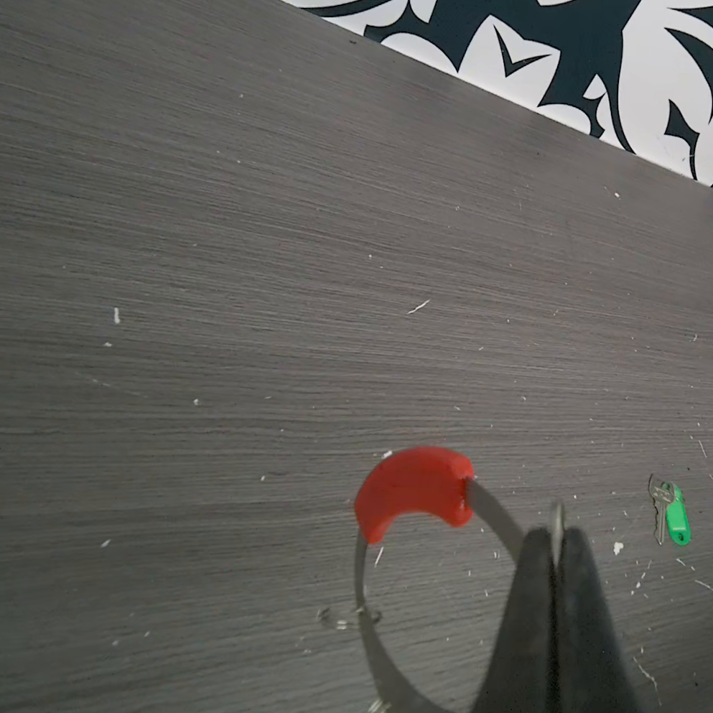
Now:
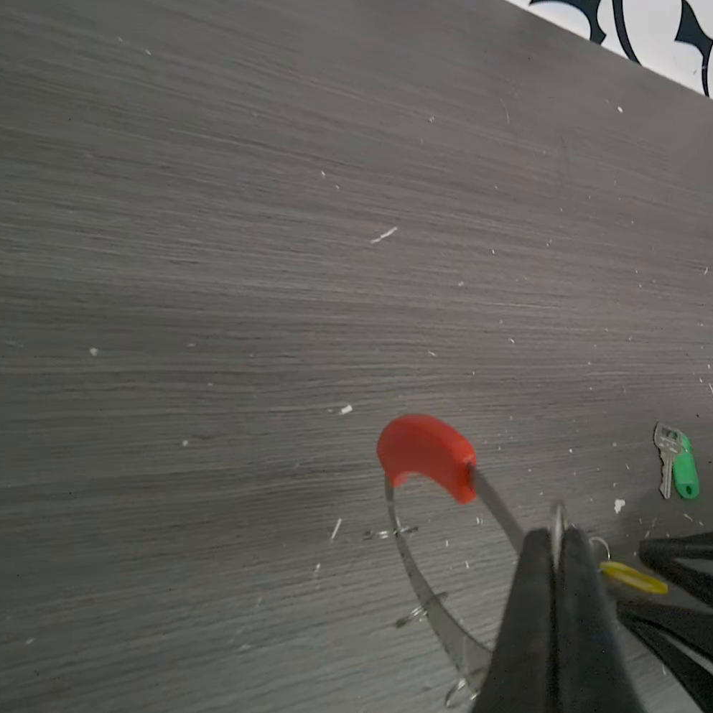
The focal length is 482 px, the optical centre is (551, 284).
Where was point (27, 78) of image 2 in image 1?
[151, 185]
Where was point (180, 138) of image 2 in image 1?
[261, 229]
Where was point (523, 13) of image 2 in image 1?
[532, 114]
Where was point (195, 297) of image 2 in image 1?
[271, 358]
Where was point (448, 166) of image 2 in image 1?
[470, 247]
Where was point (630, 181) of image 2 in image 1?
[626, 258]
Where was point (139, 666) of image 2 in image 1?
[227, 661]
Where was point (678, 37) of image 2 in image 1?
[668, 132]
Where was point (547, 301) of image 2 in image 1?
[554, 364]
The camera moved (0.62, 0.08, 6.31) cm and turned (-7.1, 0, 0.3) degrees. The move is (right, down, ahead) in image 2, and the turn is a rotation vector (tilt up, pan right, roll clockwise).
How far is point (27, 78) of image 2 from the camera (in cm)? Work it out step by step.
Same point in image 1: (151, 185)
Lens distortion: small, but non-square pixels can throw off triangulation
Depth ≈ 26.3 cm
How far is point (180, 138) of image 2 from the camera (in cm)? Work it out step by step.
Same point in image 1: (261, 229)
Lens distortion: small, but non-square pixels can throw off triangulation
Depth ≈ 29.2 cm
